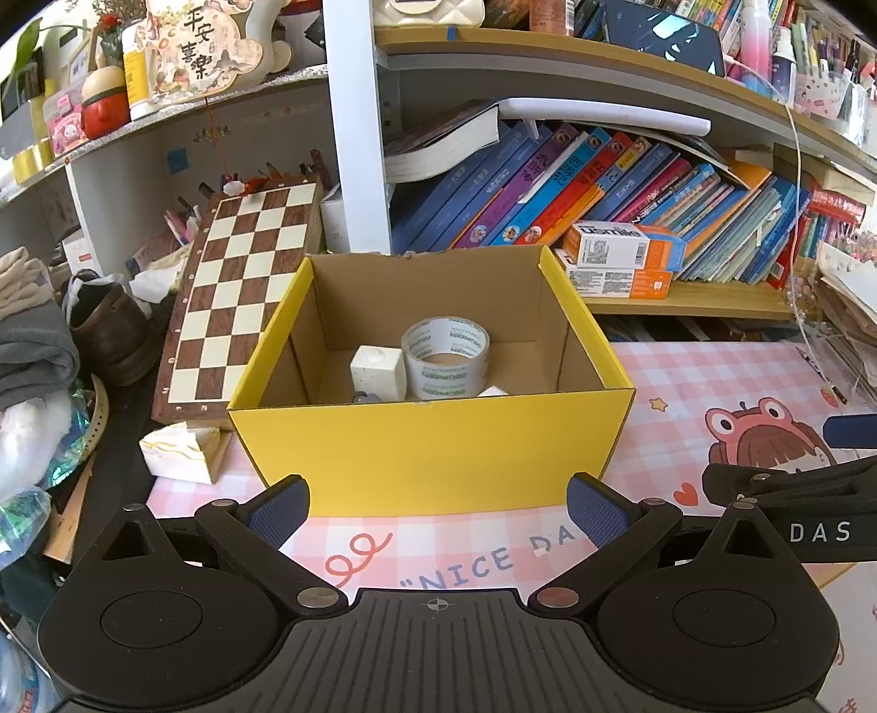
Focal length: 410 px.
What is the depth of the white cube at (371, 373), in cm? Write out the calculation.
Real size ~ 4.8 cm
Endpoints: (351, 373), (405, 373)
Size in the image = 405 - 351 = 54 px
Distance = focal length * real size / size in the image = 410 * 4.8 / 54 = 36.4 cm
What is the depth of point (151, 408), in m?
0.325
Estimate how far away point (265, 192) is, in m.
0.409
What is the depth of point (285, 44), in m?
0.272
